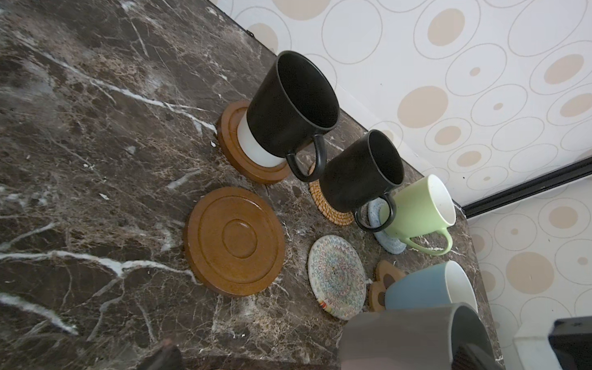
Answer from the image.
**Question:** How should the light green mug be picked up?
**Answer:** Gently, by its handle or sides

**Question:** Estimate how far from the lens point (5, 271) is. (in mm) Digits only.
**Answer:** 191

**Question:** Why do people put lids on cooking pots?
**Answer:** A lid keeps heat and steam in, so food cooks faster.

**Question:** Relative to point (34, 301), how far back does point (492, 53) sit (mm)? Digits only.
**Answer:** 294

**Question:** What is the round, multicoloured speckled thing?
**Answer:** A coaster

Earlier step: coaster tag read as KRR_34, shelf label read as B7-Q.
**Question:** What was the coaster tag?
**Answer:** KRR_34

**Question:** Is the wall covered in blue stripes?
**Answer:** No, the wall has a pattern of circles and ovals in beige and white.

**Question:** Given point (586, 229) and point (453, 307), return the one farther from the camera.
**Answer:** point (586, 229)

